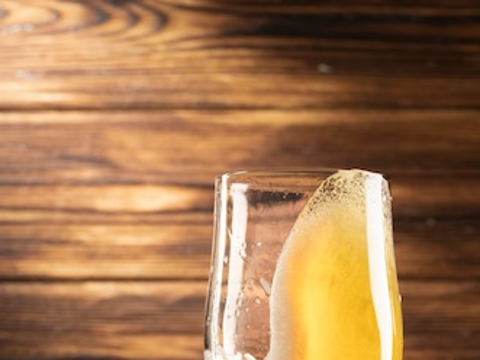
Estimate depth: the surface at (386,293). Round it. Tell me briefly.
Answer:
Somewhere near 75 centimetres.
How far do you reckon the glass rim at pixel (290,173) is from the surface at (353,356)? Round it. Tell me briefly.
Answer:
My estimate is 7 centimetres.
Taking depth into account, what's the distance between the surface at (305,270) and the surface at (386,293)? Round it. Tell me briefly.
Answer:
approx 4 centimetres
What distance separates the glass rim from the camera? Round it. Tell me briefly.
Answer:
About 73 centimetres.
